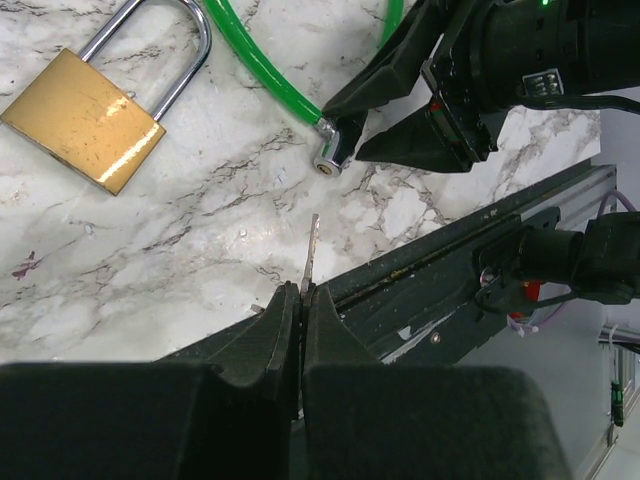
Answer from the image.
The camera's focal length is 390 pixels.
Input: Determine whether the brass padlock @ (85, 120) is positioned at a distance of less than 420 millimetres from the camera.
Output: Yes.
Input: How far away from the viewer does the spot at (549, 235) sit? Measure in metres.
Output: ~0.447 metres.
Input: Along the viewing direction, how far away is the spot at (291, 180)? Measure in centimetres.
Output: ~27.9 centimetres.
